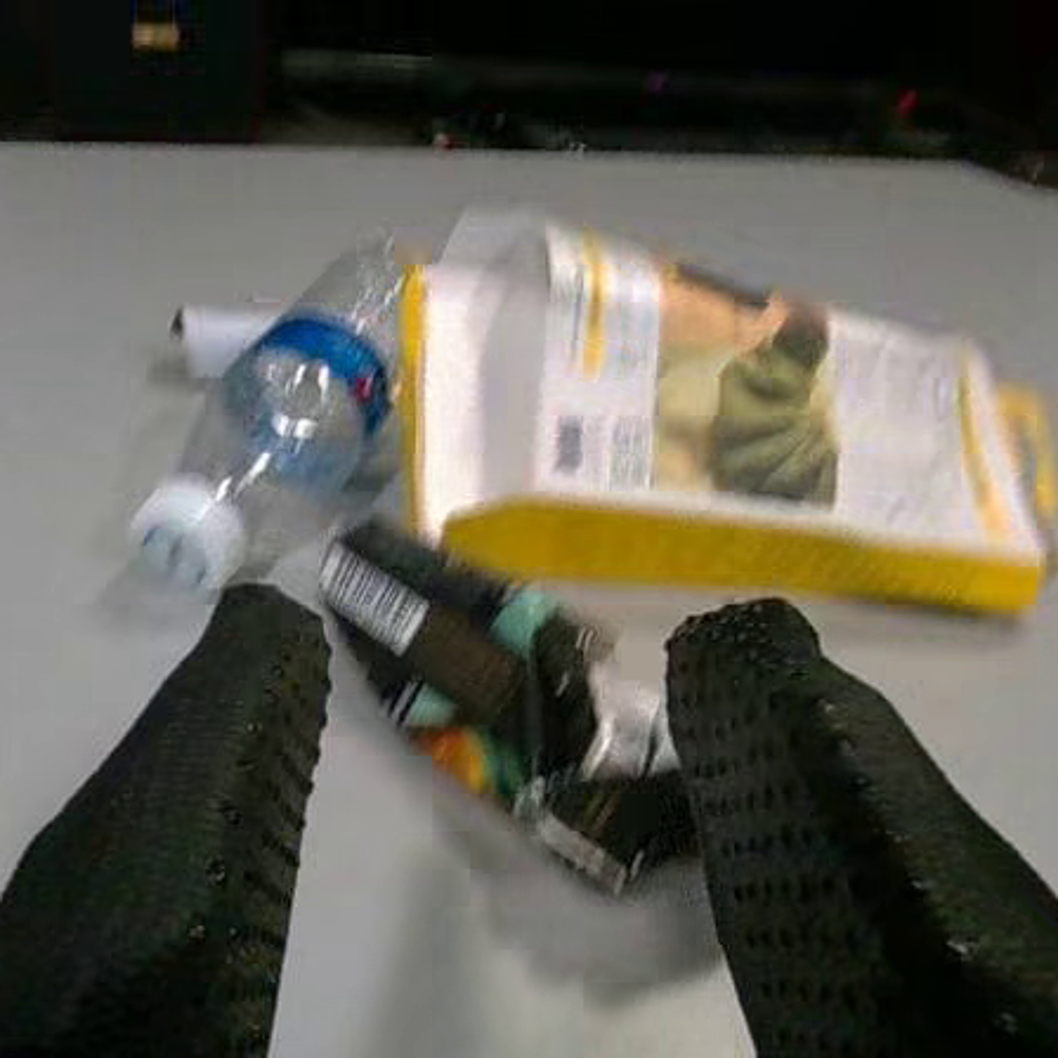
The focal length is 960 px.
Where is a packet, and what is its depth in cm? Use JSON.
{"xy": [629, 419], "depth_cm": 25.9}
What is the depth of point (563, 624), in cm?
20.9
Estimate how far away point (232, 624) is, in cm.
8.8
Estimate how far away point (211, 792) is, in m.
0.065
